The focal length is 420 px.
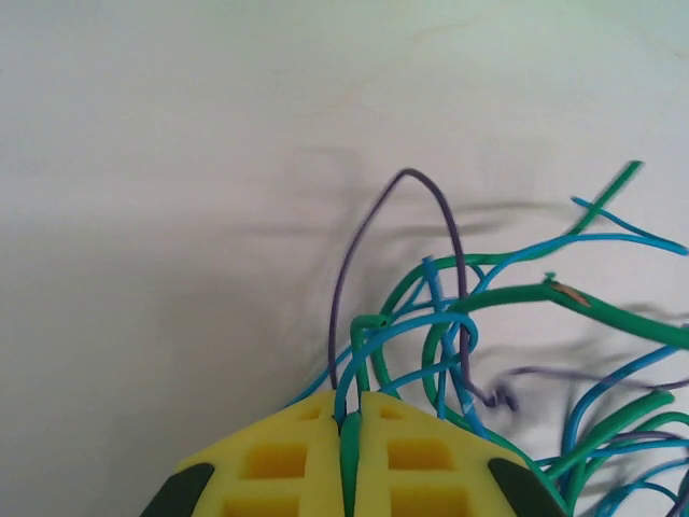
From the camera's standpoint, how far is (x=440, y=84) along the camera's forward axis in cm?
13.8

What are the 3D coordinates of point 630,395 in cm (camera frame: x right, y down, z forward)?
(9.7, 4.7, 14.3)

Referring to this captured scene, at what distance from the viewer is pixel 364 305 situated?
0.398ft

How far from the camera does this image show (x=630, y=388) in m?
0.143

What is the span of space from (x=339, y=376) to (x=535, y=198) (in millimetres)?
88

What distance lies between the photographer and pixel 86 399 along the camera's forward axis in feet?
0.327

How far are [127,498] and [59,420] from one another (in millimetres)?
24

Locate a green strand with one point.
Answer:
(353,458)

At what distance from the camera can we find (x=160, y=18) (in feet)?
0.379

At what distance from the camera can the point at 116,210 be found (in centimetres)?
10.6

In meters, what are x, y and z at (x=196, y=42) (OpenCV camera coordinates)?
(-0.042, -0.060, 0.117)

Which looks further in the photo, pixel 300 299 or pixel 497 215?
pixel 497 215

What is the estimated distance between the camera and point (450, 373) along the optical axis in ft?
0.397

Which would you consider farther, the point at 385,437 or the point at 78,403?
the point at 78,403

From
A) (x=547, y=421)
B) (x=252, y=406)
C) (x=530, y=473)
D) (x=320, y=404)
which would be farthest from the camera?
(x=547, y=421)

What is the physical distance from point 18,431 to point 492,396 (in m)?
0.124

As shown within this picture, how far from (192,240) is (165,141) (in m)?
0.027

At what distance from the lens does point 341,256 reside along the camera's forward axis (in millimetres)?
121
